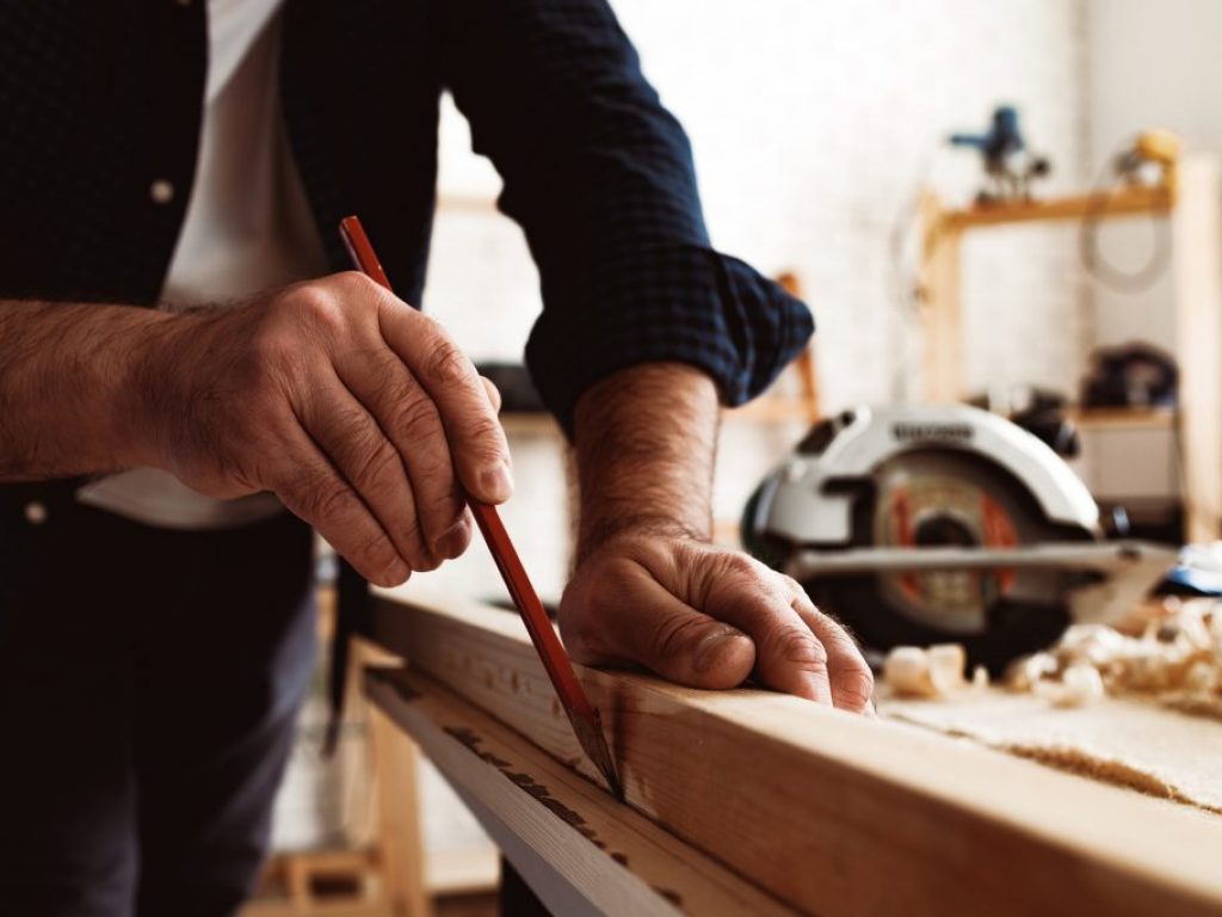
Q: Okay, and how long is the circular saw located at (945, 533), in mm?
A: 290 mm
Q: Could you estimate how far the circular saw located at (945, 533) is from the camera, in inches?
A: 47.1 in
